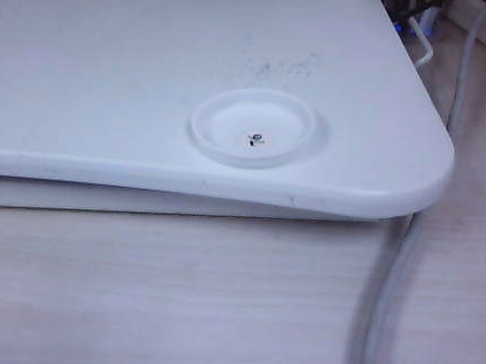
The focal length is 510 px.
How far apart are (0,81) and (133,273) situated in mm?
158

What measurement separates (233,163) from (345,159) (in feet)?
0.20

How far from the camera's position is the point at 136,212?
0.973 feet

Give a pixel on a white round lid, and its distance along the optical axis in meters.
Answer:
(255,127), 0.287 meters

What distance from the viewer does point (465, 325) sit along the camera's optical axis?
26.4 centimetres

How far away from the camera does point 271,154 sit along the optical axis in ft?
0.87

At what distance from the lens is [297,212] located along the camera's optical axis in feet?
0.89

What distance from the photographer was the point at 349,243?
30.2 centimetres

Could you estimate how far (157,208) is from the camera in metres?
0.29

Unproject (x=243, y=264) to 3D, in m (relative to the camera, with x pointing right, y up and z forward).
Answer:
(0.000, -0.046, 0.285)

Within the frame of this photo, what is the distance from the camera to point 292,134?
283 mm

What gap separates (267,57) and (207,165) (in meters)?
0.13

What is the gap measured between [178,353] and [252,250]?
7.7 cm

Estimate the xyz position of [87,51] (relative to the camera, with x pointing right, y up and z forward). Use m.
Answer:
(-0.112, 0.094, 0.359)

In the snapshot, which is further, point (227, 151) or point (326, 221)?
point (326, 221)

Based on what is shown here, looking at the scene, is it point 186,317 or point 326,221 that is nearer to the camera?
point 186,317

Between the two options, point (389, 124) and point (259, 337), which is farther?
point (389, 124)

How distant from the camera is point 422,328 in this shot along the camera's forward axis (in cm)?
26.1
